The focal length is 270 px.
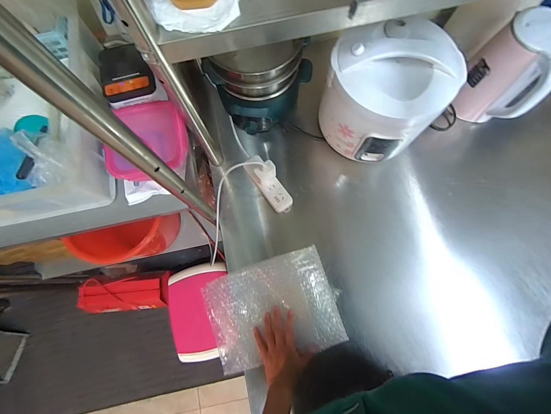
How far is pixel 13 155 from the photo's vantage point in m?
0.45

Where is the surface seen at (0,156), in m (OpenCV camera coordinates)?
(-0.467, -0.086, 0.451)

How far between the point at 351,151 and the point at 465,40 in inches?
18.98

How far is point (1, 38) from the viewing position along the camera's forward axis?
0.550 feet

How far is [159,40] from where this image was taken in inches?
14.10

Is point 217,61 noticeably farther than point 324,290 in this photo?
No

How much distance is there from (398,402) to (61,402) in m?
1.95

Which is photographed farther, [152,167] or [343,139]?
[343,139]

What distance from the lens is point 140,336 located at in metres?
1.35

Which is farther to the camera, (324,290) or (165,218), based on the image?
(165,218)

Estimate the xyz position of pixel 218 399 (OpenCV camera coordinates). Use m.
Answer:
(-0.291, 0.971, 1.344)

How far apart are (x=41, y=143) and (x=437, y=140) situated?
106.7 centimetres

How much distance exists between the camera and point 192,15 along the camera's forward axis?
1.198ft

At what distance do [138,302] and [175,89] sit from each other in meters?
0.93

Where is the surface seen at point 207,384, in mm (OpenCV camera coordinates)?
(-346, 896, 1344)

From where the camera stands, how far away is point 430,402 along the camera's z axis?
0.22 metres

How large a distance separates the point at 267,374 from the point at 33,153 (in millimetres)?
603

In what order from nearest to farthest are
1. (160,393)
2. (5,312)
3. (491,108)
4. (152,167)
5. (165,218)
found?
(152,167) → (491,108) → (165,218) → (160,393) → (5,312)

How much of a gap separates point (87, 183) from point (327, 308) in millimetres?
557

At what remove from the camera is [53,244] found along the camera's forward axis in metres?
0.96

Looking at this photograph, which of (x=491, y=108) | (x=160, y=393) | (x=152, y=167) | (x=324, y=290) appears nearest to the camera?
(x=152, y=167)

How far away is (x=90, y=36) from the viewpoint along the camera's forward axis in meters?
0.59

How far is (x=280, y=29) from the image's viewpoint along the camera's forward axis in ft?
2.72
